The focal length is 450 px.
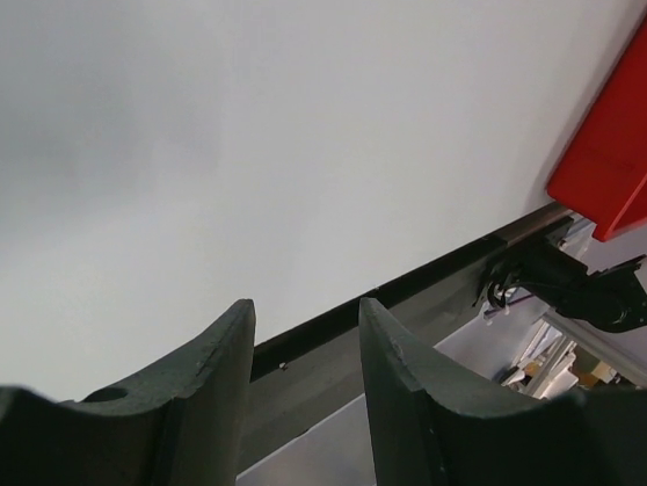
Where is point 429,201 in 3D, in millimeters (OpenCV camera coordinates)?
(80, -32, 345)

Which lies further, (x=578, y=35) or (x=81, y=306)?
(x=578, y=35)

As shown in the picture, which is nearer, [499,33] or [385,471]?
[385,471]

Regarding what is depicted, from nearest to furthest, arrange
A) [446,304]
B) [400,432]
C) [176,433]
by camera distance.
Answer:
[176,433] → [400,432] → [446,304]

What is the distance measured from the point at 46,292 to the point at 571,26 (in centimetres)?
37.9

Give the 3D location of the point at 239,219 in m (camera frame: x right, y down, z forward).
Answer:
(-0.042, -0.012, 0.224)

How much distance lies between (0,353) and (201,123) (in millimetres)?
122

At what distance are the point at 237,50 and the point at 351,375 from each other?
32.3 centimetres

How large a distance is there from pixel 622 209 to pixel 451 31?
11.75 inches

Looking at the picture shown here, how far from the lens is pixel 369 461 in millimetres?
647

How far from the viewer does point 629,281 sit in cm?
48.6

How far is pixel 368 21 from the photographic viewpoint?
0.210m

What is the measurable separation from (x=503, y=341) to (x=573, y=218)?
26.7 centimetres

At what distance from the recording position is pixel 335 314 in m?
0.353

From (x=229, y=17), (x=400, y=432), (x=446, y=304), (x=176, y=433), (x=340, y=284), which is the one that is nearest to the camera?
(x=176, y=433)

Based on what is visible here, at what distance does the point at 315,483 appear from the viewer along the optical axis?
0.544 meters

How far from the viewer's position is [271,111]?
0.201m

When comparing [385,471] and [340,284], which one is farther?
[340,284]

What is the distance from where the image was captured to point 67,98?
0.144m

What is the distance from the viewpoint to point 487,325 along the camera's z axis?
65.2 centimetres

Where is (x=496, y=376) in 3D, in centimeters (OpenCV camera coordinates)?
(35.8, 27.5, 94.1)

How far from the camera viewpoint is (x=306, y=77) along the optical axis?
0.668ft

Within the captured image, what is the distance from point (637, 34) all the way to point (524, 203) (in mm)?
176
